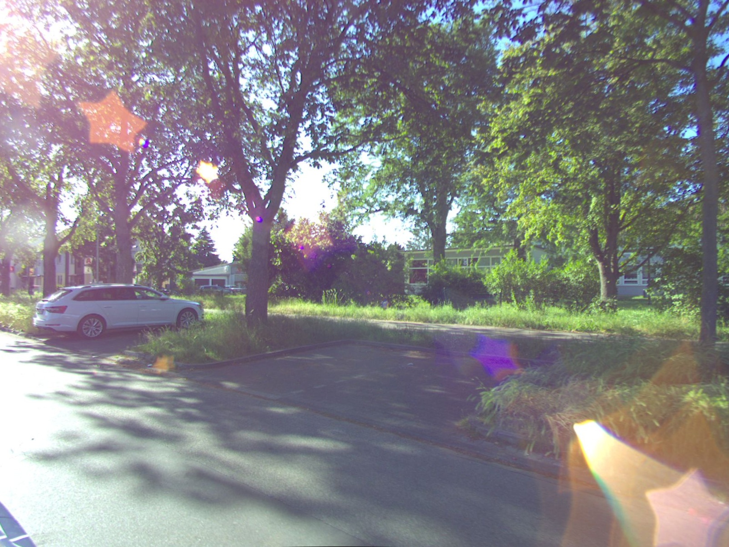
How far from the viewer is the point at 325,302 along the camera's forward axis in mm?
20910

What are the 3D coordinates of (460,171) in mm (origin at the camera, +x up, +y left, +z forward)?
(1789, -1710, 8243)

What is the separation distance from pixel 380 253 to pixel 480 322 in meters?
6.30

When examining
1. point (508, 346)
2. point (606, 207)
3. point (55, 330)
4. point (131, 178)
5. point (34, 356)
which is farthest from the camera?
point (131, 178)

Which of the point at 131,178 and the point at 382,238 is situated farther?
the point at 382,238

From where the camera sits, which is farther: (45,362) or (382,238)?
(382,238)

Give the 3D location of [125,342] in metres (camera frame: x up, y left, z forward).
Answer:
(-1.86, 6.67, 12.41)

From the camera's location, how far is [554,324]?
13591mm

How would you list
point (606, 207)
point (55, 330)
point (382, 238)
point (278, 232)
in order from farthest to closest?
1. point (278, 232)
2. point (382, 238)
3. point (606, 207)
4. point (55, 330)

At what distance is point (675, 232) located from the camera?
45.7ft

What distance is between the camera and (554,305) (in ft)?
51.9

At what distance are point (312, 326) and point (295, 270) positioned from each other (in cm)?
1234

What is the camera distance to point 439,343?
9.85m

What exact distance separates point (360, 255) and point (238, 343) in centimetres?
1159

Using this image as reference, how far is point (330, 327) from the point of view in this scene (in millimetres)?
11373

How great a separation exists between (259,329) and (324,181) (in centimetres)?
651

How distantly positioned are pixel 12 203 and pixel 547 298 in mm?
22769

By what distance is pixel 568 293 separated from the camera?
665 inches

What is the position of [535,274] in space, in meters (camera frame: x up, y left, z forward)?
(-0.02, -5.94, 16.20)

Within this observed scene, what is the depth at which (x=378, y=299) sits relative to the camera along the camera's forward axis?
65.7ft

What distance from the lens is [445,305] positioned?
19527 mm

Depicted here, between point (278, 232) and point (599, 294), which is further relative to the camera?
point (278, 232)

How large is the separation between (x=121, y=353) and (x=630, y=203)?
46.6 feet
